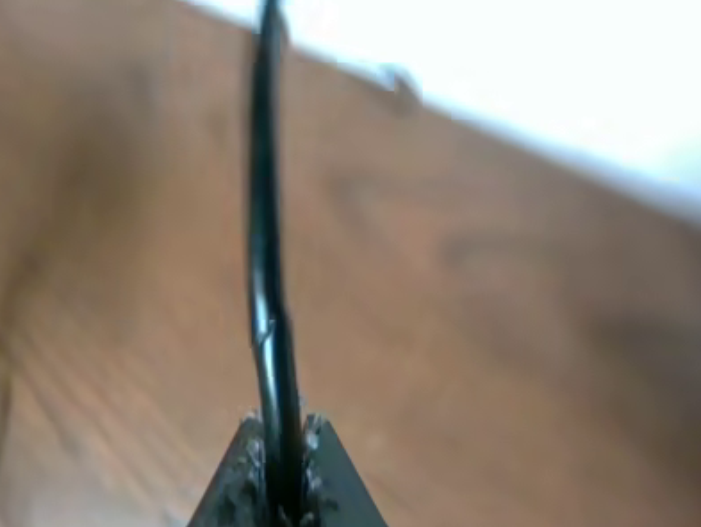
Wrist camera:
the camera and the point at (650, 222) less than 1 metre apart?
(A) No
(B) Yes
(B)
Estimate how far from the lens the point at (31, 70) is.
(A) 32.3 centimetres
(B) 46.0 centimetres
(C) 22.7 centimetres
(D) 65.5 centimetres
(B)
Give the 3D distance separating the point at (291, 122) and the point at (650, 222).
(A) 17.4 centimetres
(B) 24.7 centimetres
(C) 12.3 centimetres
(B)
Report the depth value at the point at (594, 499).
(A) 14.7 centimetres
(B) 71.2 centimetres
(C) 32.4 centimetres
(C)
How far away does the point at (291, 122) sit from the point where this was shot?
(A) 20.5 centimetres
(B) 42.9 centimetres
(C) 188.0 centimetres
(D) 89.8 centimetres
(B)
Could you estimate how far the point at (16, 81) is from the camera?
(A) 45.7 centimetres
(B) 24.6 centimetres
(A)
